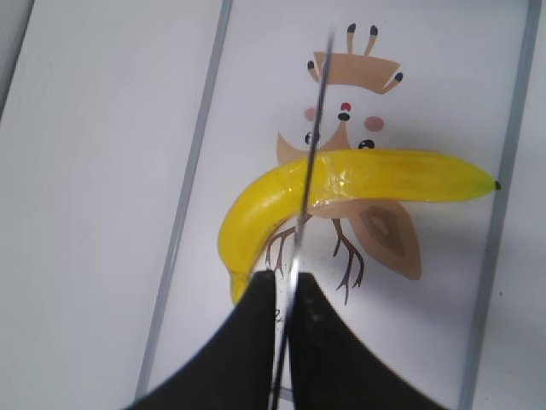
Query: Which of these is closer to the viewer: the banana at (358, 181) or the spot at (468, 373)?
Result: The spot at (468, 373)
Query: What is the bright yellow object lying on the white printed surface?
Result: It is a banana, possibly a toy one.
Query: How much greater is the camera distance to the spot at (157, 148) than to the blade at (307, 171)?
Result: 6.1cm
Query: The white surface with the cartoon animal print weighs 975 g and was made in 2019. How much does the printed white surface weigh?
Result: The printed white surface weighs 975 g.
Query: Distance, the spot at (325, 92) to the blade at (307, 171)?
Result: 7.0cm
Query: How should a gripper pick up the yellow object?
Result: Grip it gently around the middle.
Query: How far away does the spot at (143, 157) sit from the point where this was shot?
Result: 32.8cm
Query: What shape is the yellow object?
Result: Long and curved
